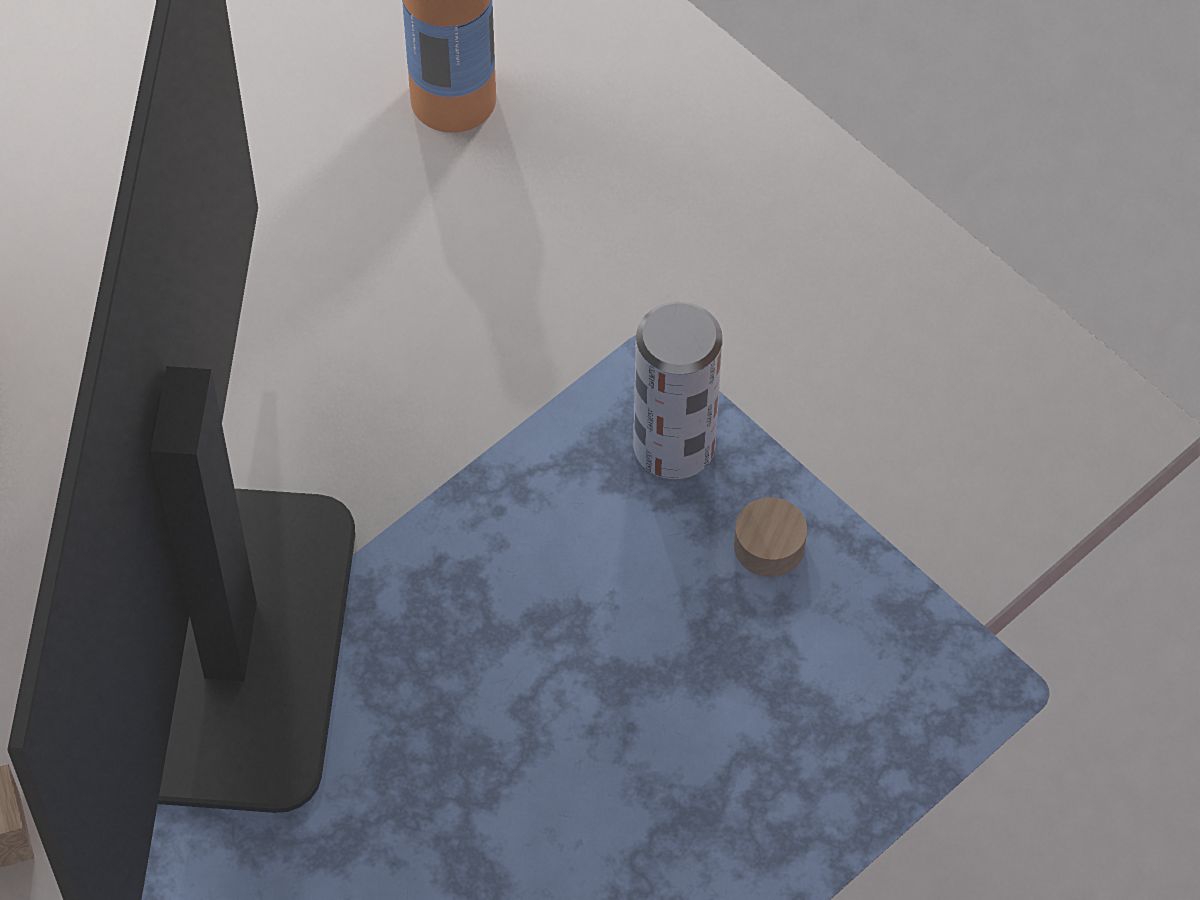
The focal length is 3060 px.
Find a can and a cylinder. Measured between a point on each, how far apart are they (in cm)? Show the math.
Can: pixel (676, 389), depth ≈ 187.2 cm
Cylinder: pixel (770, 537), depth ≈ 192.1 cm
Gap in the image plane ≈ 11.0 cm
Depth gap = 192.1 − 187.2 = 4.9 cm
Straight-line distance = √(gap in the image plane² + depth gap²) = √(11.0² + 4.9²) = 12.0 cm
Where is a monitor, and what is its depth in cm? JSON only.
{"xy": [172, 518], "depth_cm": 171.3}
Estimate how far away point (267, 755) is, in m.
1.856
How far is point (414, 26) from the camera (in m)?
2.030
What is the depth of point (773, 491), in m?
1.965
